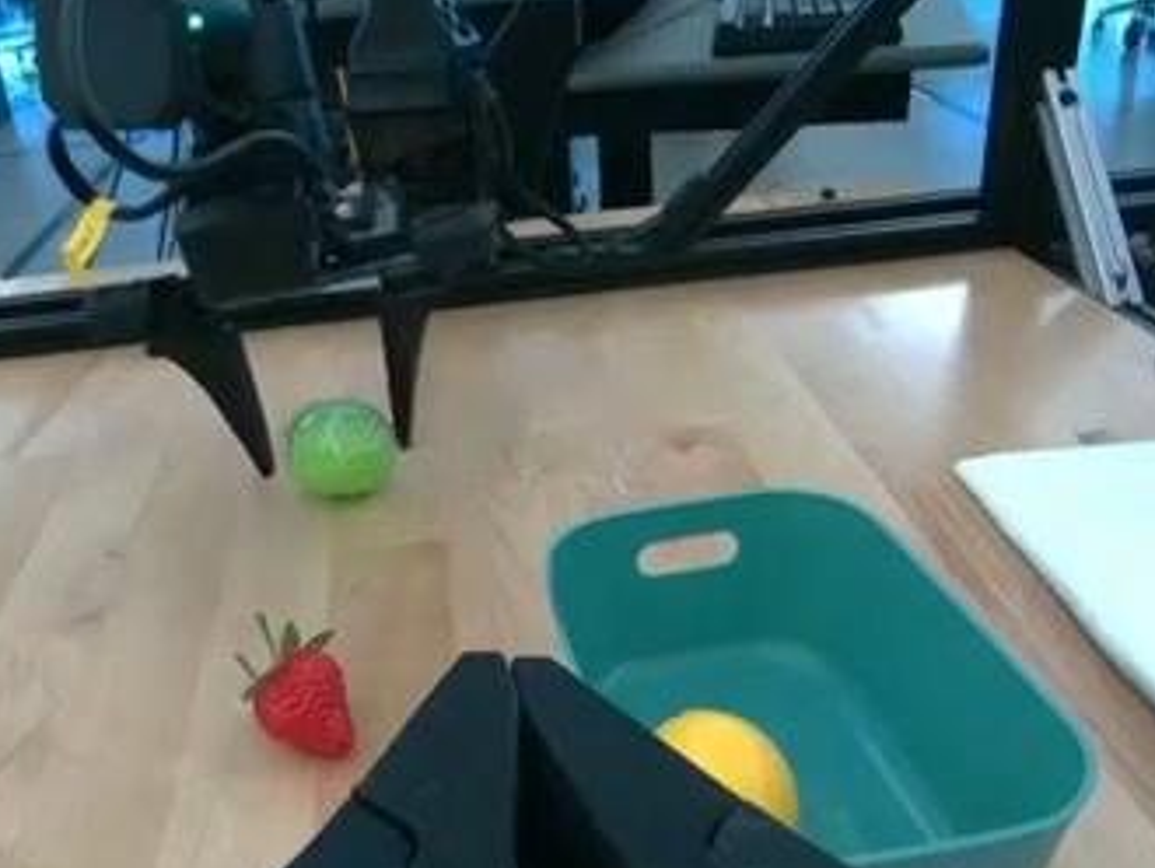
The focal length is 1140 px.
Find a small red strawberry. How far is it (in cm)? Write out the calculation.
Location: (302, 701)
Endpoints: (284, 630), (308, 754)
Apparent span = √((308 - 284)² + (754 - 630)²) = 126 px
Actual span ≈ 4.3 cm
Distance from the camera = focal length × actual span / apparent span = 1140 × 4.3 / 126 = 38.9 cm
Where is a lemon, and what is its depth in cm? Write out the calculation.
Location: (722, 729)
Endpoints: (677, 715), (797, 794)
Apparent span = √((797 - 677)² + (794 - 715)²) = 144 px
Actual span ≈ 3.6 cm
Distance from the camera = focal length × actual span / apparent span = 1140 × 3.6 / 144 = 28.5 cm
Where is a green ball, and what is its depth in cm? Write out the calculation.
Location: (341, 432)
Endpoints: (288, 449), (397, 449)
Apparent span = 397 - 288 = 109 px
Actual span ≈ 4.9 cm
Distance from the camera = focal length × actual span / apparent span = 1140 × 4.9 / 109 = 51.2 cm
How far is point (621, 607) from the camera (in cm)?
37.9
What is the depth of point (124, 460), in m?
0.589
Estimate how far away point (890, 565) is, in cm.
33.4
